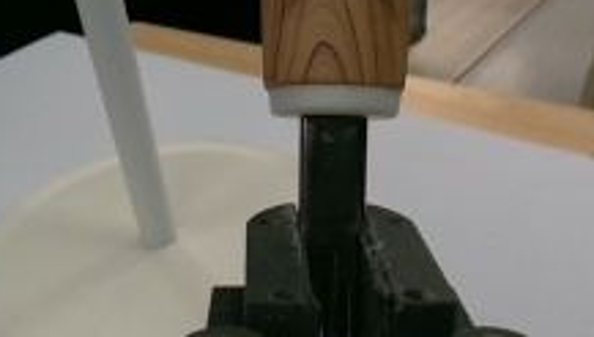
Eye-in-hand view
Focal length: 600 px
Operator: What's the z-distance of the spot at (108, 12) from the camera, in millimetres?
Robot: About 249 mm
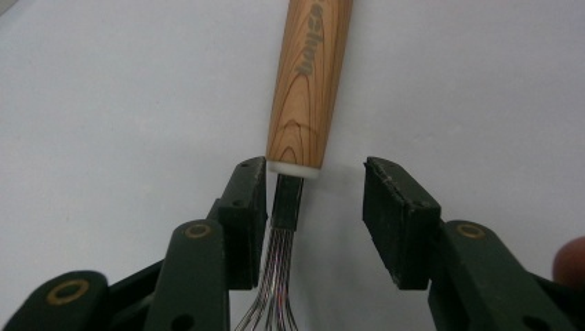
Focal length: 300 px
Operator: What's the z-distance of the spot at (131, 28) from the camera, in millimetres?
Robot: About 136 mm
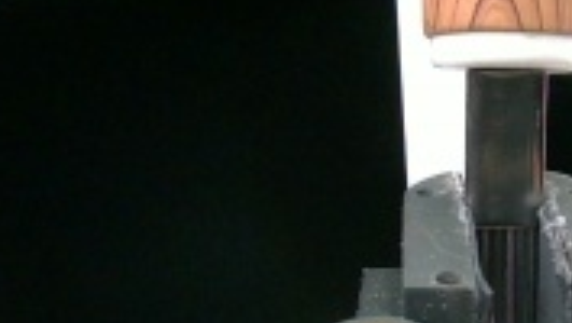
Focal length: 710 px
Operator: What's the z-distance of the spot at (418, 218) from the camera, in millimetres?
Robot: About 90 mm
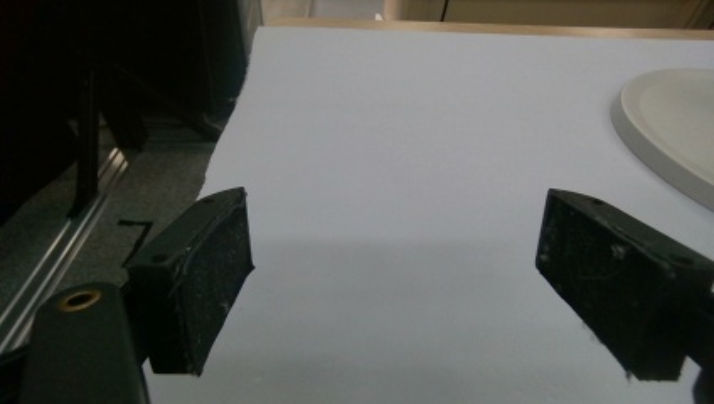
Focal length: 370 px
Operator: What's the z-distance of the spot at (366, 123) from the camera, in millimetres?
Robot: About 239 mm
